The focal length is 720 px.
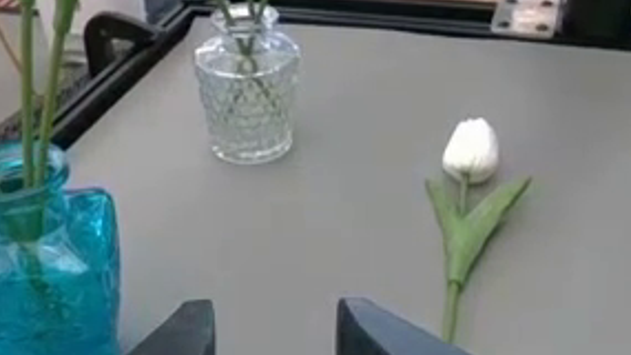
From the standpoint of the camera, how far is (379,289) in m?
0.408

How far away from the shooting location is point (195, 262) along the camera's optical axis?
1.396 ft

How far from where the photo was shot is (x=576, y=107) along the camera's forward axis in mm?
560

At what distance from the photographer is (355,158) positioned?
1.675 ft

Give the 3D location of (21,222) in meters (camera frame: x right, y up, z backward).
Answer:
(-0.122, -0.019, -0.283)

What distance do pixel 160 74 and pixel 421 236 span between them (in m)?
0.297

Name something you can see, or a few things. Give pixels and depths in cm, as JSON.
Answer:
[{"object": "blue vase", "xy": [40, 289], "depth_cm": 28.8}]

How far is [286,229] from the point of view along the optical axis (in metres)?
0.451

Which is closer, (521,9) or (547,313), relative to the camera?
(547,313)

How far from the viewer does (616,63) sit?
2.003 feet

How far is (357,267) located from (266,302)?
58 mm

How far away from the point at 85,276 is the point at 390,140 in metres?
0.287

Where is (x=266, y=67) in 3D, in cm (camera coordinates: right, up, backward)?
(-3.4, 7.2, -48.3)

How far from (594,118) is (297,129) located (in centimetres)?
20.9

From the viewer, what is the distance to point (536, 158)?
0.509 meters

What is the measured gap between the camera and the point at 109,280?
31.0 cm

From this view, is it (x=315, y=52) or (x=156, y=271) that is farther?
(x=315, y=52)

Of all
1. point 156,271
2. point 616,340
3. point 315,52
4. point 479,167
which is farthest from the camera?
point 315,52
